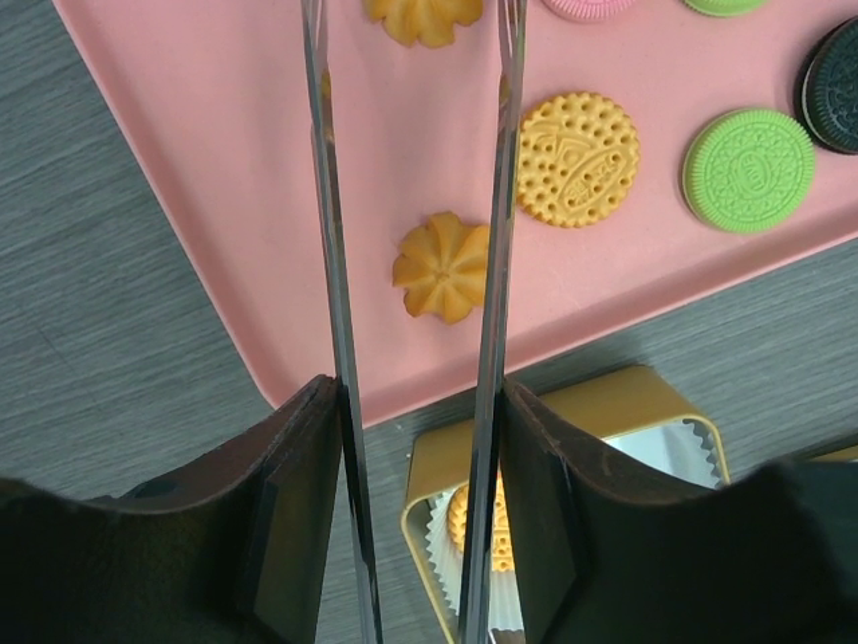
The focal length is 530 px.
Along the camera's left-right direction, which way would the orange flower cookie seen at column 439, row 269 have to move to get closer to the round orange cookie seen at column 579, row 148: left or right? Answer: Right
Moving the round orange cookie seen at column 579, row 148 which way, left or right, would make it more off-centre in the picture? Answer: Right
